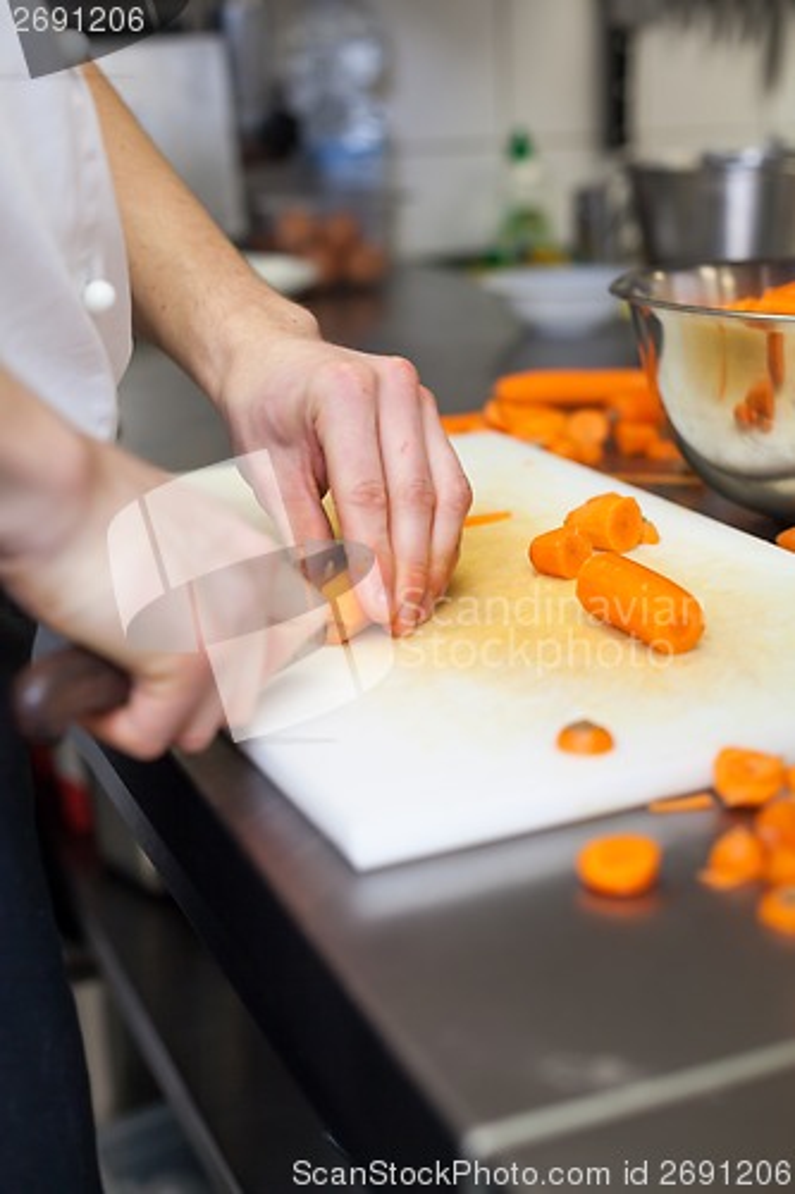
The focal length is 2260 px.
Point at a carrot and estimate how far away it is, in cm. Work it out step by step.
Position in the image: (569, 385)
Edges: (492, 390), (648, 383)
Size in the image = sqrt((648 - 492)^2 + (390 - 383)^2) = 156 px
Real size ≈ 14.5 cm
Depth = focal length * real size / size in the image = 2260 * 14.5 / 156 = 210.1 cm
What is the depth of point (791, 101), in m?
3.754
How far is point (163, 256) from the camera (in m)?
1.772
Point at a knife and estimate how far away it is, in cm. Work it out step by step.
Position in the image: (108, 684)
Edges: (13, 712), (366, 550)
Size in the image = sqrt((366 - 13)^2 + (712 - 550)^2) = 388 px
Real size ≈ 22.6 cm
Depth = focal length * real size / size in the image = 2260 * 22.6 / 388 = 131.6 cm
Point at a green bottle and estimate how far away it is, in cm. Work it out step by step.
Position in the image: (524, 208)
Edges: (521, 130), (526, 263)
Size in the image = sqrt((526 - 521)^2 + (263 - 130)^2) = 133 px
Real size ≈ 20.7 cm
Depth = focal length * real size / size in the image = 2260 * 20.7 / 133 = 351.7 cm
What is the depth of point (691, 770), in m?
1.382
